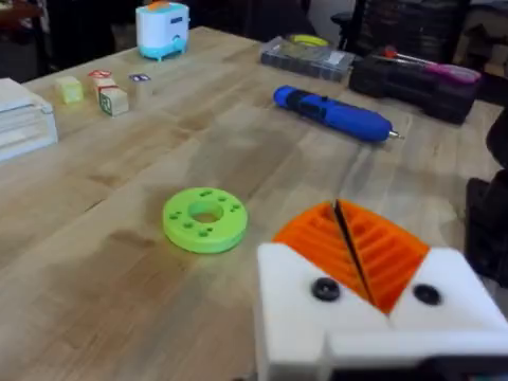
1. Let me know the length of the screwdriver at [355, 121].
roughly 22.4 cm
